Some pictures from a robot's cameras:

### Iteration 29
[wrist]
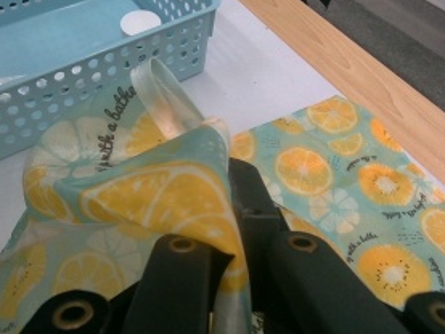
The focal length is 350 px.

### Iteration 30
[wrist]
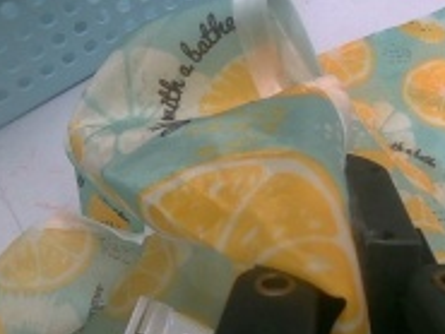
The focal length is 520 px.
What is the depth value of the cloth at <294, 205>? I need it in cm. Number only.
8.9

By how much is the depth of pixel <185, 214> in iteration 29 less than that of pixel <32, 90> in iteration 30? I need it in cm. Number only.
24.8

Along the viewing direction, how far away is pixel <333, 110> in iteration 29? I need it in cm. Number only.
35.6

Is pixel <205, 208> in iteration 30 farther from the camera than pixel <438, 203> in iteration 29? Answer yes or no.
No

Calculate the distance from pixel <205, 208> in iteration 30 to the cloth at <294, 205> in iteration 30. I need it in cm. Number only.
1.9

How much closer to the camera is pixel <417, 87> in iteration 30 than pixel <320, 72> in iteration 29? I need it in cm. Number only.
13.7

